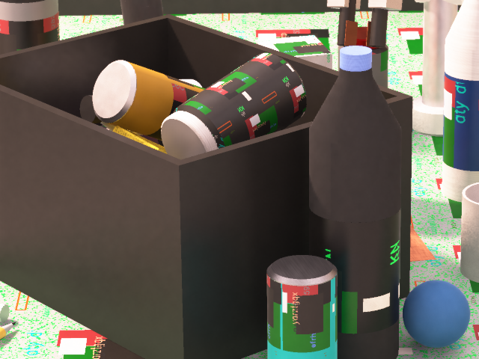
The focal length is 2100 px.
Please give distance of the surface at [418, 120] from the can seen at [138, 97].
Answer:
approx 0.64 m
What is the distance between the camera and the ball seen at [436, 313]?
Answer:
Estimated at 2.04 m.
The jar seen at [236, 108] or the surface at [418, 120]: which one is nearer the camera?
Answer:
The jar seen at [236, 108] is closest.
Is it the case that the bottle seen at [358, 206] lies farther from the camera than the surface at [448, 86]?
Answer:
no
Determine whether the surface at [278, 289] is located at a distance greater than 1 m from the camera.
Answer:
yes
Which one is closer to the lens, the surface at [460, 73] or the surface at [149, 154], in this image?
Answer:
The surface at [149, 154] sits closer.
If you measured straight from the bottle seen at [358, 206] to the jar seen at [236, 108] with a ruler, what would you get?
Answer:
The distance is about 0.18 m.
